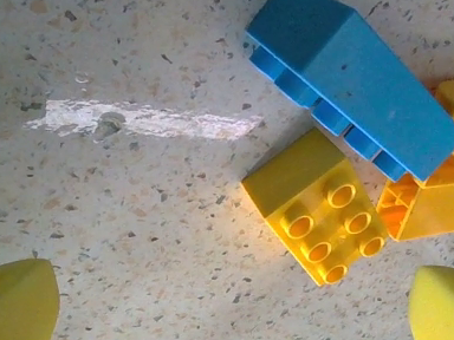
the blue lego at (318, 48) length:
7 cm
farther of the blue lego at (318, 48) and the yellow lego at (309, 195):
the yellow lego
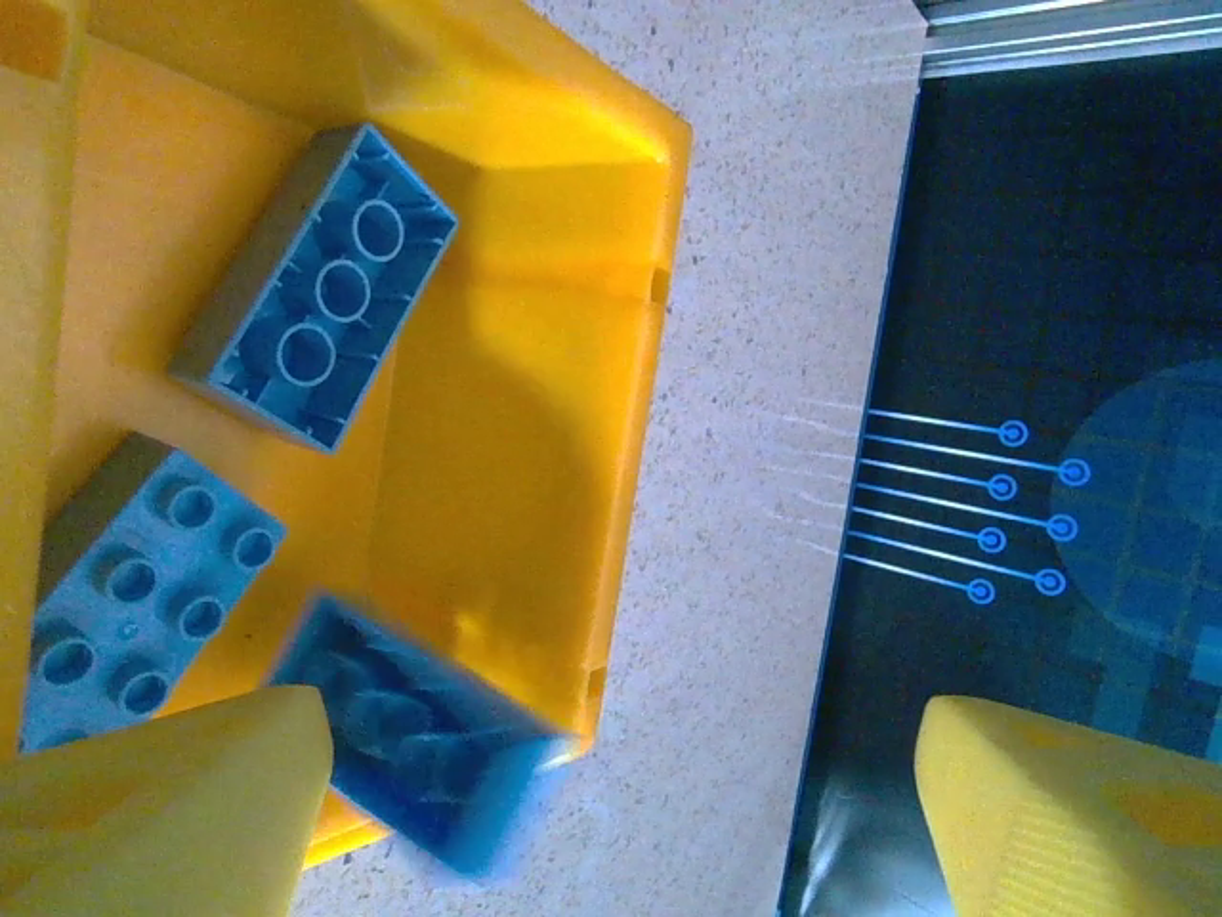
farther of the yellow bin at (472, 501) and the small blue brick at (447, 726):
the yellow bin
